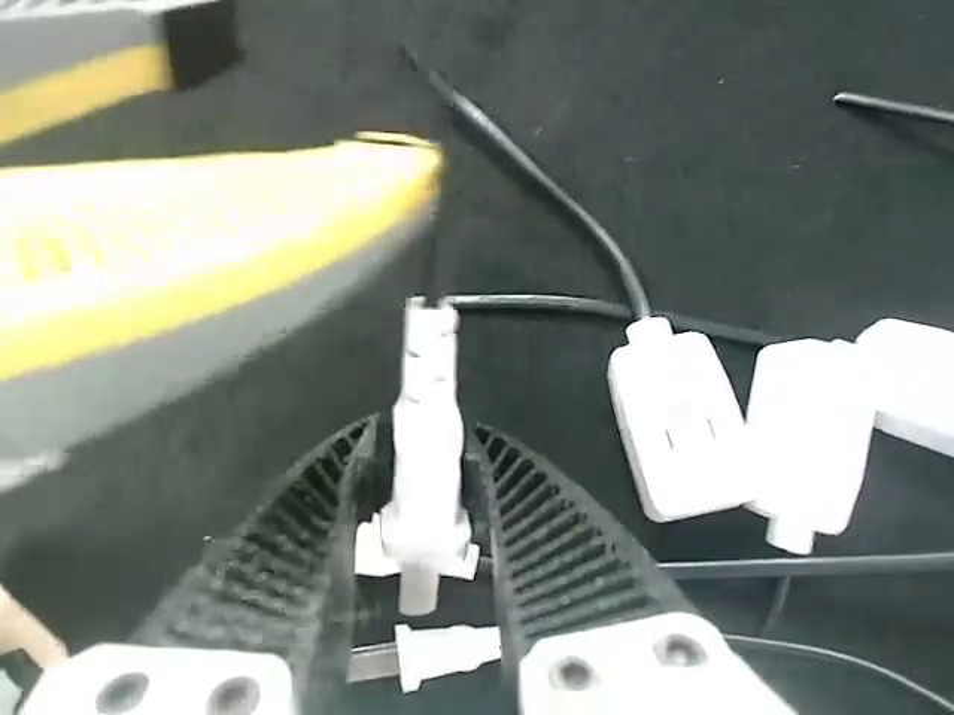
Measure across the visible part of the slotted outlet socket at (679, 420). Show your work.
Real size ≈ 5.7 cm
Edges: (652, 317), (704, 513)
Size in pixels = √((704 - 652)² + (513 - 317)²) = 203 px
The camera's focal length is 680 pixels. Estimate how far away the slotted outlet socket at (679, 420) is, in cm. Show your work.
Distance from the camera = focal length × real size / size in pixels = 680 × 5.7 / 203 = 19.1 cm
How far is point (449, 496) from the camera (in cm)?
12.1
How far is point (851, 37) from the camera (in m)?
0.237
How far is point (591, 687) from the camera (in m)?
0.075
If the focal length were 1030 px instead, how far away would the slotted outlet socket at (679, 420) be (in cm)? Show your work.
Distance from the camera = focal length × real size / size in pixels = 1030 × 5.7 / 203 = 28.9 cm
